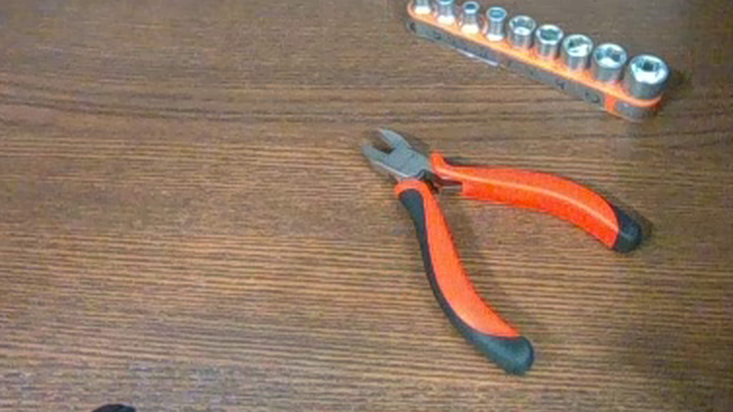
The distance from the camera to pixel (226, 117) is 27.9 cm.
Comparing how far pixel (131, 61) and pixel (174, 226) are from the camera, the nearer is pixel (174, 226).
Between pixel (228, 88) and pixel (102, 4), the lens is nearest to pixel (228, 88).
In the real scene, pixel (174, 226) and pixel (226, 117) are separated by 5.5 cm, point to point.
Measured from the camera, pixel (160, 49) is 30.9 cm away.
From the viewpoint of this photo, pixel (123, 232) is 25.1 cm away.
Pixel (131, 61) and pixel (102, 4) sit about 4.8 cm from each other.
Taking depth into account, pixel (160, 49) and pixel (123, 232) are 10.1 cm apart.
